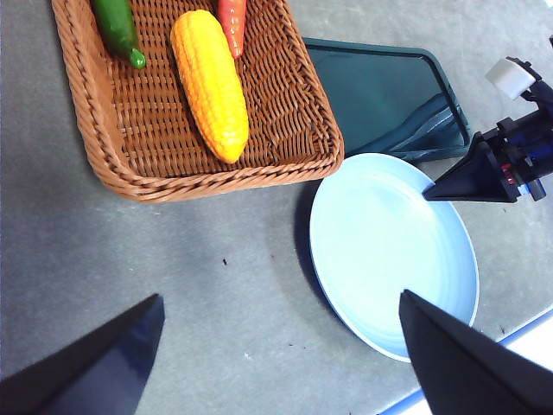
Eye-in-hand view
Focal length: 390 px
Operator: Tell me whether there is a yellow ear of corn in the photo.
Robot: Yes, there is a yellow ear of corn.
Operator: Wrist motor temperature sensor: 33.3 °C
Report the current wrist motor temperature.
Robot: The wrist motor temperature is 33.3 °C.
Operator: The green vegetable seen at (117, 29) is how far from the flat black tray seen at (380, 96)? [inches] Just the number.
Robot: 12.1
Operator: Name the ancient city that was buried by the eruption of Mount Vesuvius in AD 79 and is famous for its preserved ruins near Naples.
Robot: Pompeii
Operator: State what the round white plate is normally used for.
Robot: It is normally used for serving or holding food.
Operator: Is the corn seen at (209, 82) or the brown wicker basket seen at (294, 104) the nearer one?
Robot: corn
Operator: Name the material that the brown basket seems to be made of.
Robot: Woven wicker
